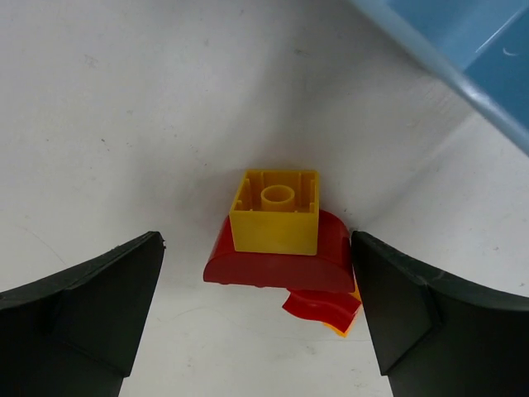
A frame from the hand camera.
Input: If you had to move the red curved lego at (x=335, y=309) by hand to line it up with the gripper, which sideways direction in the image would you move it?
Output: Left
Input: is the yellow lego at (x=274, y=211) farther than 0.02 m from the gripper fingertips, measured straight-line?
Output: Yep
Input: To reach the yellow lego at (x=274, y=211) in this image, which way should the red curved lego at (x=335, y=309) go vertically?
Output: Up
